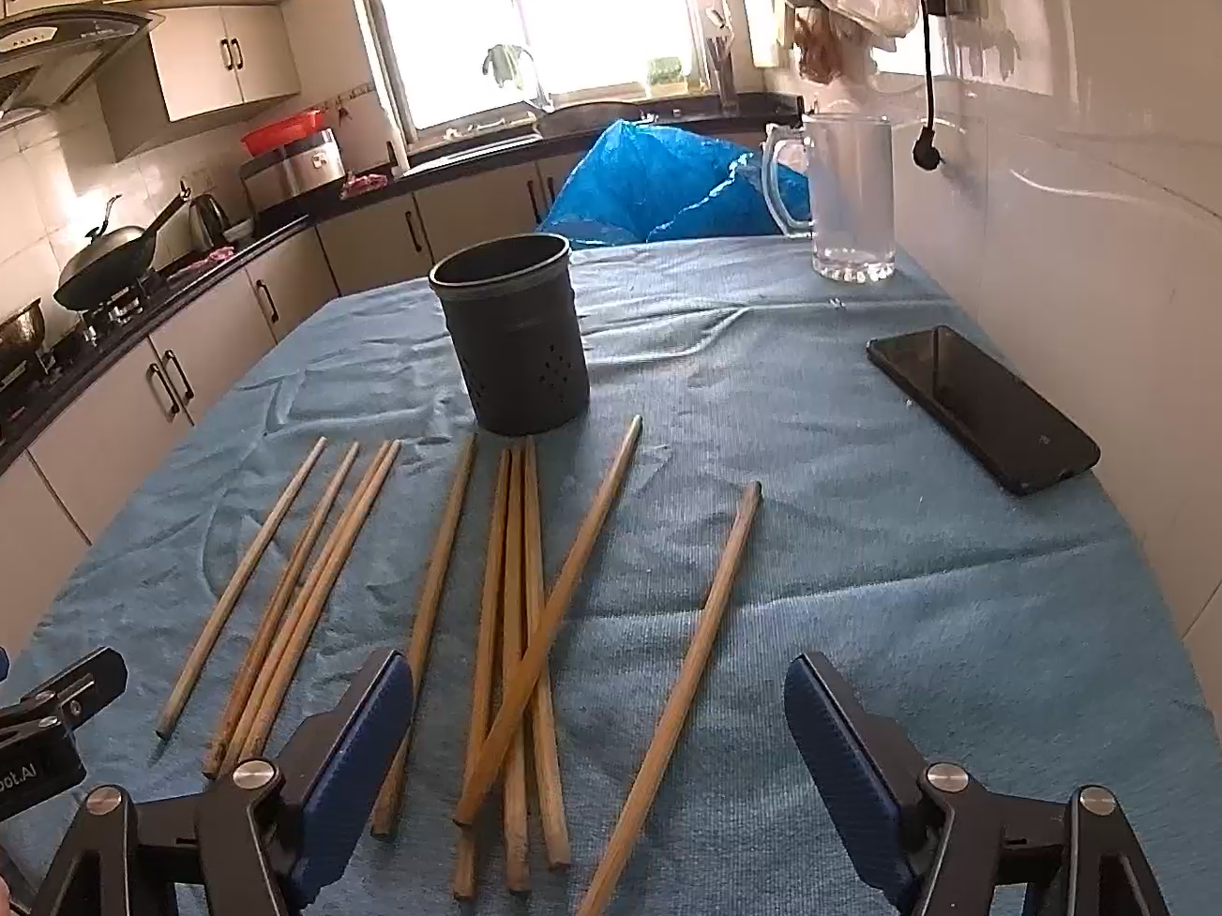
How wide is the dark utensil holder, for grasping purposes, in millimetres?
71 mm.
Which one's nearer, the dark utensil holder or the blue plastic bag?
The dark utensil holder.
